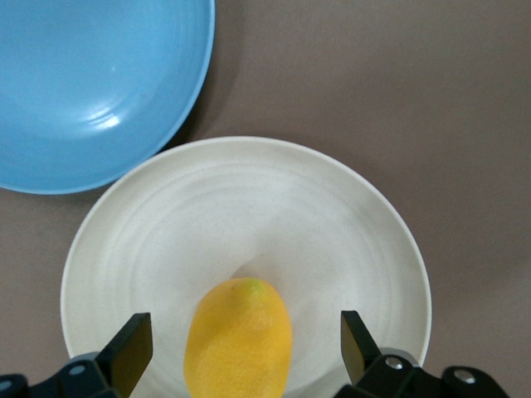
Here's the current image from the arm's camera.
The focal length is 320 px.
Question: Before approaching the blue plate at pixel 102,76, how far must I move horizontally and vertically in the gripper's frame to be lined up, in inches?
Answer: Shift 3.4 inches left and 5.1 inches up.

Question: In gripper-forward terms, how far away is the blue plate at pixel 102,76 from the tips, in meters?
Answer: It's 0.043 meters.

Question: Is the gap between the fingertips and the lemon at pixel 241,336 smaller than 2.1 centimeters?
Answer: yep

